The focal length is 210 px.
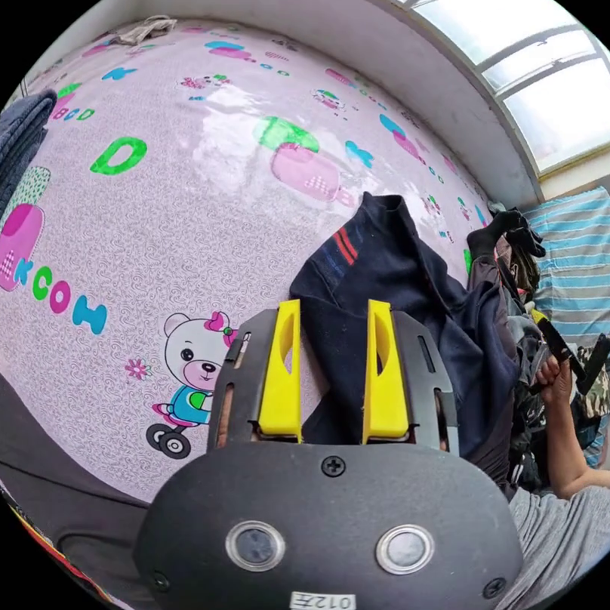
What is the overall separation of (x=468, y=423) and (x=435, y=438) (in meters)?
0.393

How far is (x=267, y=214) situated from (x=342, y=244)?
0.126 meters

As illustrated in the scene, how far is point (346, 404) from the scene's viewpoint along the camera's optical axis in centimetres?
26.5

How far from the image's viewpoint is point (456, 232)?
0.588 metres

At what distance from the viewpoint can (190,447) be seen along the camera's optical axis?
7.44 inches

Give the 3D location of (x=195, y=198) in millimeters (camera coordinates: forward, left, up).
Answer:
(252, 153, 144)

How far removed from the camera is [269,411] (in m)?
0.068

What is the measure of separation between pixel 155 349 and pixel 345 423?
25.7 cm

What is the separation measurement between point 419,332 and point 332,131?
546 millimetres

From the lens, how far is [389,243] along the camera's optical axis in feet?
1.240

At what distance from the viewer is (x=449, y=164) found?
31.39 inches

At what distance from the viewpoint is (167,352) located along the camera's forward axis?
204 mm

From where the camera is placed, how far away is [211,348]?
0.226m

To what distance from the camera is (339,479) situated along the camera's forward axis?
1.68 inches

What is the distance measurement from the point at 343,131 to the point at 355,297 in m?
0.454

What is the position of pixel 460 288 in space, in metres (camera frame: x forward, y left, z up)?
(0.431, -0.378, 0.041)

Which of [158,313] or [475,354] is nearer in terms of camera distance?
[158,313]

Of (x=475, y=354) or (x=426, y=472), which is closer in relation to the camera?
(x=426, y=472)

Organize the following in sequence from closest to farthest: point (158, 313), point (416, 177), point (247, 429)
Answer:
point (247, 429), point (158, 313), point (416, 177)

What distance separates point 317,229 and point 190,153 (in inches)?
9.54

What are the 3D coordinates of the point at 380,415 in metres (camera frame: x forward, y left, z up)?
(0.062, -0.025, -0.037)

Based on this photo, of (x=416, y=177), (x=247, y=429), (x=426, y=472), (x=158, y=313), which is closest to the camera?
(x=426, y=472)

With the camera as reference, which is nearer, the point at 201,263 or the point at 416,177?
the point at 201,263
